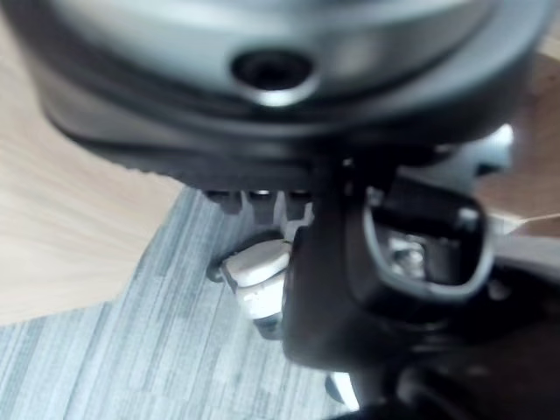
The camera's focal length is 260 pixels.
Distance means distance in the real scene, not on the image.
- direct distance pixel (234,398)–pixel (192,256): 31 cm
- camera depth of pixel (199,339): 56 cm
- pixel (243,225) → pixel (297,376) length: 36 cm
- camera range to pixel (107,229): 38 cm
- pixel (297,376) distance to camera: 58 cm
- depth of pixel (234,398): 55 cm
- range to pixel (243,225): 61 cm
